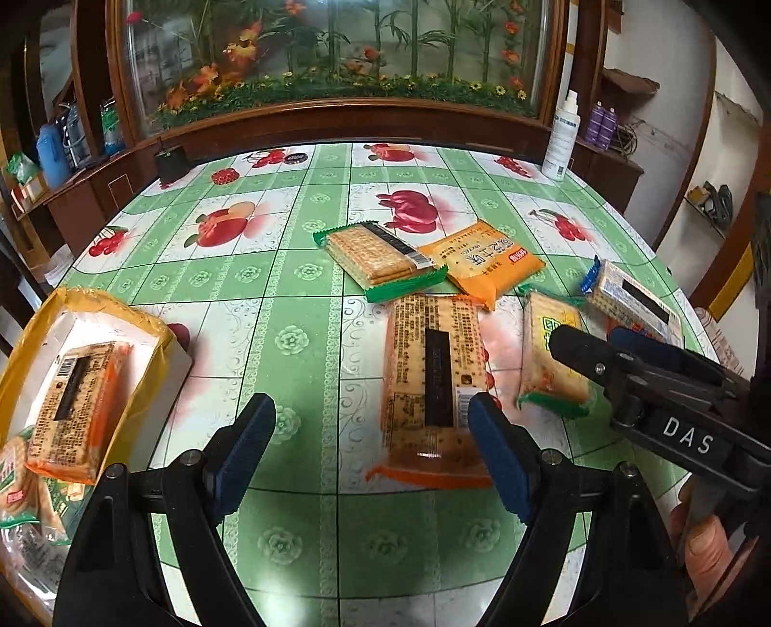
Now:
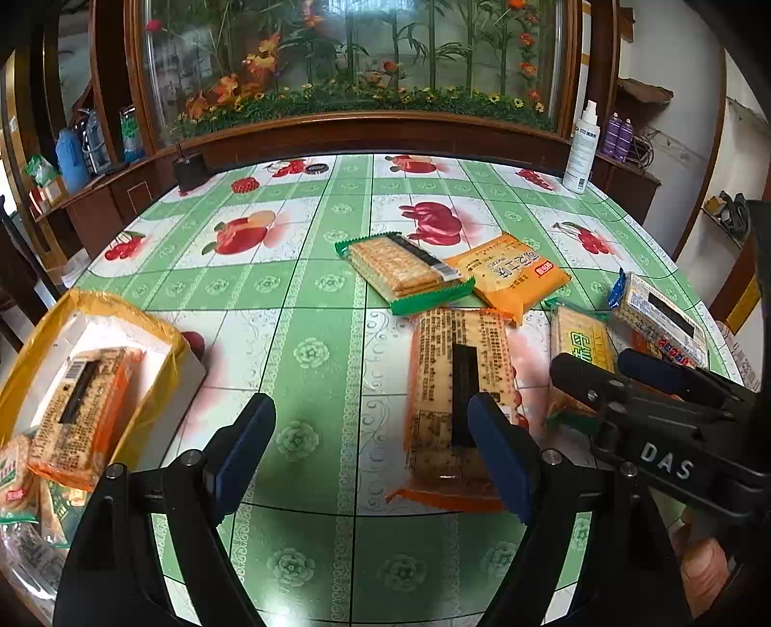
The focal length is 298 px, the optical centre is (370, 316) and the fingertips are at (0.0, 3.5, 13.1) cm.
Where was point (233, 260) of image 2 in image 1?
[215, 251]
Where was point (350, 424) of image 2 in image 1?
[330, 407]
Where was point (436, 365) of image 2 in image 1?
[410, 349]
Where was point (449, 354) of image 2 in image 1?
[422, 339]
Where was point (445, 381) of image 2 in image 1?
[418, 364]
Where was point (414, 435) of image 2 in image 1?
[389, 416]
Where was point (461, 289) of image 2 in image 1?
[435, 276]
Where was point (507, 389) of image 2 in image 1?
[478, 372]
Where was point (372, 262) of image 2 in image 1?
[348, 251]
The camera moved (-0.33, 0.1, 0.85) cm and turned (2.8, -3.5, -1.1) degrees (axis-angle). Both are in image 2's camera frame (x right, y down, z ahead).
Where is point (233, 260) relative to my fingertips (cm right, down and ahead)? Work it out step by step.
Match in image 1: (215, 251)
Lens distortion: too large to triangulate
Depth by eye ≈ 25.5 cm
Right of the camera ≈ -12.8 cm
Down from the camera ≈ -5.3 cm
Offset = (right, down, depth) − fingertips = (-12.8, -5.3, 25.5) − (0.0, 3.5, 13.1) = (-12.8, -8.8, 12.4) cm
Would the fingertips close on that exact spot? no
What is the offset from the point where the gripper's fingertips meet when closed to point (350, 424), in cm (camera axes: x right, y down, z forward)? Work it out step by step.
Match in image 1: (330, 407)
Lens distortion: small
Corrected for the turn = (330, 407) rotated by (-2.8, 3.5, 1.1) degrees = (346, 422)
Disparity in x = 346 − 350 = -4 px, too small to triangulate
Depth by eye ≈ 15.0 cm
Right of the camera ≈ -1.1 cm
Down from the camera ≈ 5.7 cm
Offset = (right, down, depth) − fingertips = (-1.1, 5.7, 15.0) − (0.0, 3.5, 13.1) = (-1.1, 2.2, 1.9) cm
Would the fingertips close on that exact spot? no
